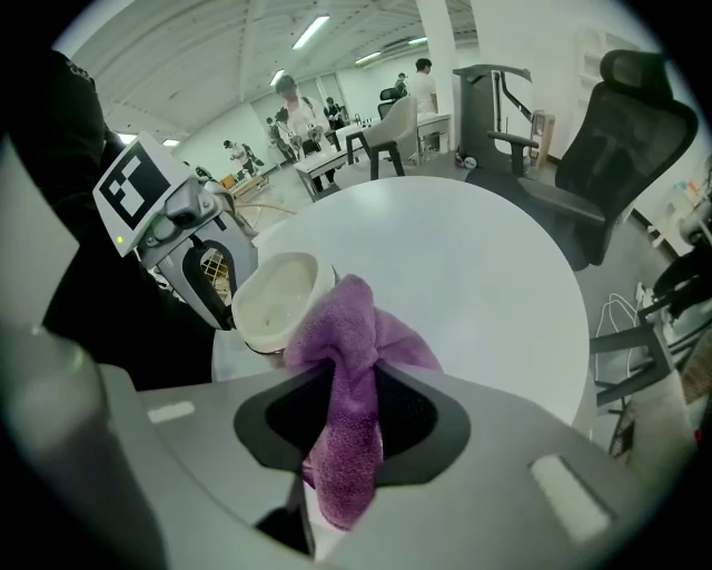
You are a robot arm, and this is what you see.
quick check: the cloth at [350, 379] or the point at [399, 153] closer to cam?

the cloth at [350, 379]

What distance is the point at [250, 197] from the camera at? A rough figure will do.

Approximately 154in.

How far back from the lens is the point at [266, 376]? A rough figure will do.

It's 3in away.

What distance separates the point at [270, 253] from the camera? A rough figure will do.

The point at [270, 253] sits about 12in away.

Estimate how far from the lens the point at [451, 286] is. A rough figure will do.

About 6in from the camera.

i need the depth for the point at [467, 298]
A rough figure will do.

About 6in.

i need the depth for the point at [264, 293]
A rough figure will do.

Looks like 6in.

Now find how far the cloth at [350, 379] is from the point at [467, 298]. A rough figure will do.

Somewhere around 5in.

